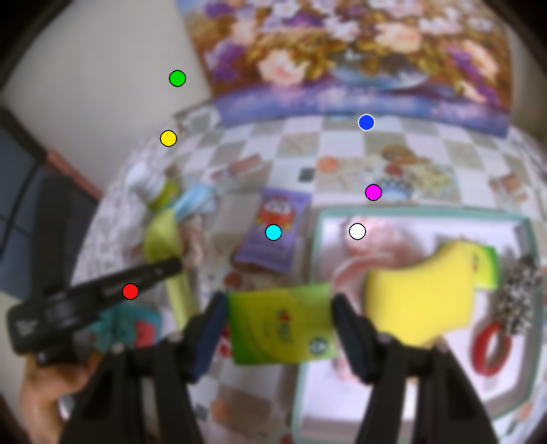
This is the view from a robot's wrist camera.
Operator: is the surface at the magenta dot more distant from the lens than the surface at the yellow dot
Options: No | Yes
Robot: No
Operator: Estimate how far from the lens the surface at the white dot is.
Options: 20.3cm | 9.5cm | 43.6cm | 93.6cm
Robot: 20.3cm
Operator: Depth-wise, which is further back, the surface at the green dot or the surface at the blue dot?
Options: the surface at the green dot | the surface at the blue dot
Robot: the surface at the green dot
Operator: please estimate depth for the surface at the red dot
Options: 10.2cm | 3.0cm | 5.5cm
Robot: 10.2cm
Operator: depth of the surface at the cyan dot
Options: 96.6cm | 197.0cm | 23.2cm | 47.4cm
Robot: 23.2cm
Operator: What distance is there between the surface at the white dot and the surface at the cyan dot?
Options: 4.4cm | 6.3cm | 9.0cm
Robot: 9.0cm
